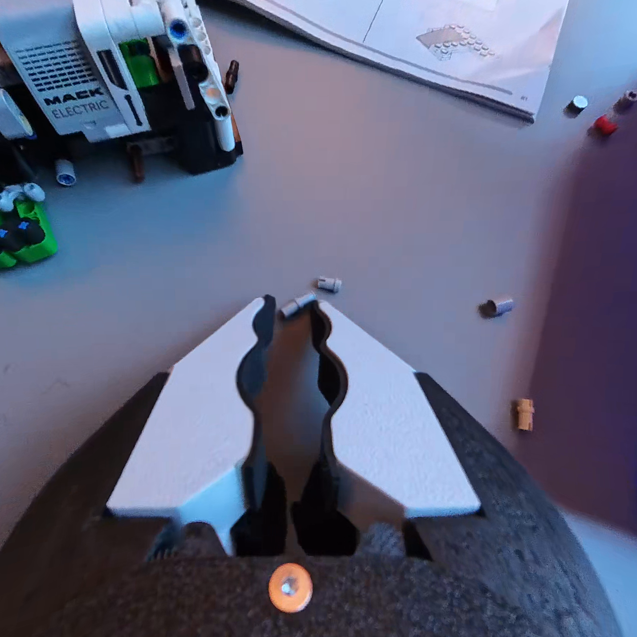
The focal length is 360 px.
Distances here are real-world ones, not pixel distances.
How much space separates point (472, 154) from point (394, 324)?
0.099m

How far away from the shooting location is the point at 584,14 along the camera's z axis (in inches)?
8.96

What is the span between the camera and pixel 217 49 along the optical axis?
0.637 feet

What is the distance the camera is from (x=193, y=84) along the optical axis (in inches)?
4.86

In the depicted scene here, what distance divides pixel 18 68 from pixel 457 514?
0.170 meters

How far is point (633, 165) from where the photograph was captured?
197mm

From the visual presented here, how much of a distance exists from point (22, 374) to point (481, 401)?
18.6 centimetres

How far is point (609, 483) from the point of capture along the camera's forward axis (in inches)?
5.76

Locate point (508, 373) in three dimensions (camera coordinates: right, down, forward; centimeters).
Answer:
(8.0, 2.4, 15.6)

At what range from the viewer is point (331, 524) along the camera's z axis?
0.425ft

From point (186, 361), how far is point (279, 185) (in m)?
0.108

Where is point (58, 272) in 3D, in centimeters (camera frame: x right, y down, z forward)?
(-11.2, -1.9, 14.8)

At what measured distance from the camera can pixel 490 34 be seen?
212 millimetres

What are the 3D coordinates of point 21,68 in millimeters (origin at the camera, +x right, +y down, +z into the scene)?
(-93, -78, 112)

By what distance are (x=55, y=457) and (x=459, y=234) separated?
0.194 meters

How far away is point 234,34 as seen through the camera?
19.8cm

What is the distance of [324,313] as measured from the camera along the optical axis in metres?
0.124

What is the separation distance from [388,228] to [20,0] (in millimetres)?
146
